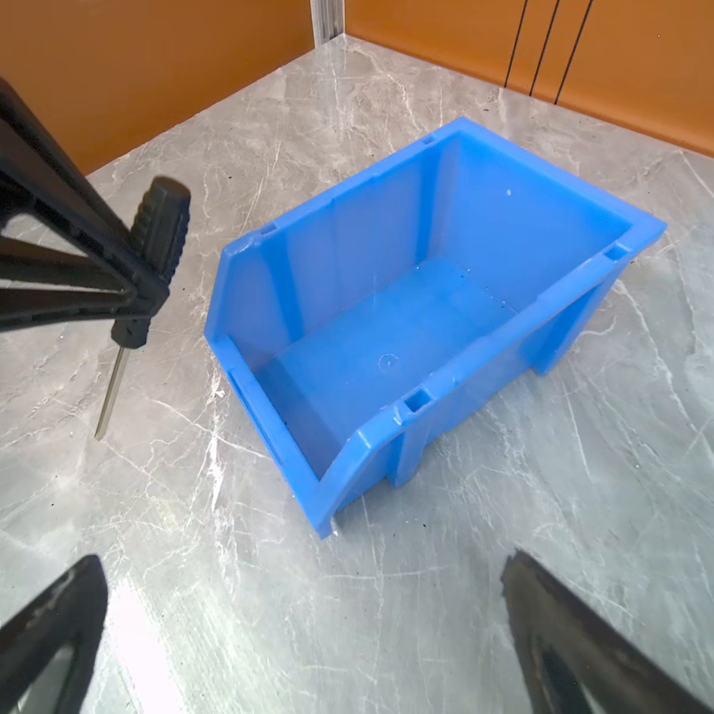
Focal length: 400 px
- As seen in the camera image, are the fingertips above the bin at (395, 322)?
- No.
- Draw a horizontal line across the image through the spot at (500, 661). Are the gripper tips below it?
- No.
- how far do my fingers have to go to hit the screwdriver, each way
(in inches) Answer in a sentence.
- I can touch the screwdriver with my fingertips by moving 2.2 in to the left, 2.2 in up and 4.1 in forward.
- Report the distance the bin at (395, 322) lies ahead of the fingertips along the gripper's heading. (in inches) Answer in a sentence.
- The fingertips would draw even with the bin after a forward move of 9.9 in.
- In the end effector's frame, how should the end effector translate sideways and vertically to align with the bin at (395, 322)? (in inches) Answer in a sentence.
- The alignment correction needed for the bin at (395, 322) in the end effector's frame is 3.2 in to the right and 2.0 in down.
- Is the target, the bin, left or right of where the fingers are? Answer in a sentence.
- The bin lies to the gripper's right.
